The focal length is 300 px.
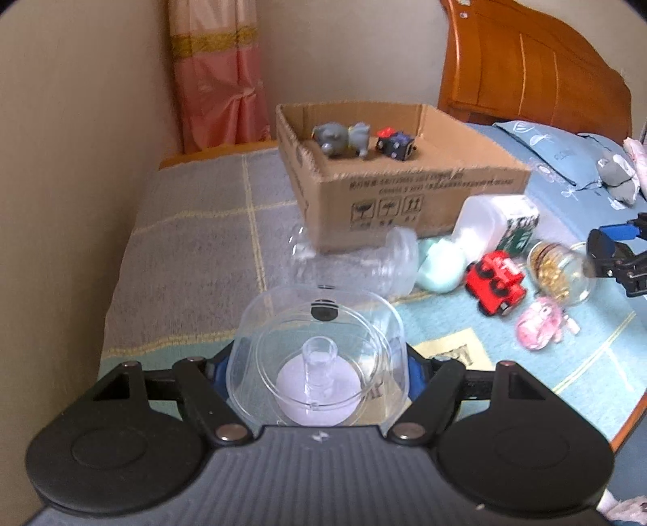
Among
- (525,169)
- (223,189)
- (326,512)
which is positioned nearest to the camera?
(326,512)

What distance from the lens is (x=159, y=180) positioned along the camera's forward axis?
36.3cm

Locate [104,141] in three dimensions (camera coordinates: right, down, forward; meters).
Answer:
(-0.291, -0.175, 0.301)

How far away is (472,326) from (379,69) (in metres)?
1.076

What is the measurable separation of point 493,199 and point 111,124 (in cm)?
48.4

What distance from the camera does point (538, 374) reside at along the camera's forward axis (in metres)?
0.182

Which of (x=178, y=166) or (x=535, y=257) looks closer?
(x=535, y=257)

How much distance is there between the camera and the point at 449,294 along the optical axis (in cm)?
24.0

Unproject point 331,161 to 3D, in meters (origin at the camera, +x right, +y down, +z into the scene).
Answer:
(0.016, -0.141, 0.369)

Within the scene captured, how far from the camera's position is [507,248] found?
0.819ft

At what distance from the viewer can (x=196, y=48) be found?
1.676 ft

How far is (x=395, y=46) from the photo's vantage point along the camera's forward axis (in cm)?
86.5

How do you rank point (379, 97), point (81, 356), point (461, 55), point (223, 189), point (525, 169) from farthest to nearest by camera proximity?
1. point (379, 97)
2. point (461, 55)
3. point (223, 189)
4. point (525, 169)
5. point (81, 356)

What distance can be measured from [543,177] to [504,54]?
1.835 ft

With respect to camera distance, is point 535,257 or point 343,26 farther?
point 343,26

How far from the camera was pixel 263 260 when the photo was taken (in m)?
0.262

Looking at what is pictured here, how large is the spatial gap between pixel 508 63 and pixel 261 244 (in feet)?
4.028

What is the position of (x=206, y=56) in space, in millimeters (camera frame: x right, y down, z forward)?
(-264, -500, 531)

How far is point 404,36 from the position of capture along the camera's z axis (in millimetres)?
835

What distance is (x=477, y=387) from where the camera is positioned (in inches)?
3.24

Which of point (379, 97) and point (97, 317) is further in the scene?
point (379, 97)

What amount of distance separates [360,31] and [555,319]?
108.7 centimetres

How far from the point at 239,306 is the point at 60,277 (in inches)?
7.47
